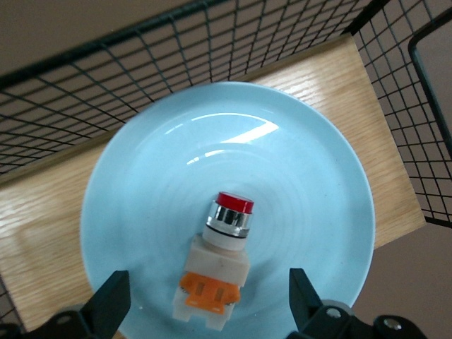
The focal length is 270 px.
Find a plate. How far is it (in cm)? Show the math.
Pixel: (296, 170)
Edge pixels: (82, 210), (373, 210)
Apparent span = 373 - 82 = 291 px
Physical span ≈ 19.5 cm
Distance = focal length · physical span / apparent span = 270 · 19.5 / 291 = 18.1 cm
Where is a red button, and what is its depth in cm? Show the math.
Pixel: (219, 258)
Edge pixels: (201, 316), (239, 197)
Apparent span = √((239 - 201)² + (316 - 197)²) = 125 px
Physical span ≈ 8.0 cm
Distance = focal length · physical span / apparent span = 270 · 8.0 / 125 = 17.3 cm
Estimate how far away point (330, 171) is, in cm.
19.8
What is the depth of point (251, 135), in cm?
19.6
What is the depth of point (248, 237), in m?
0.196
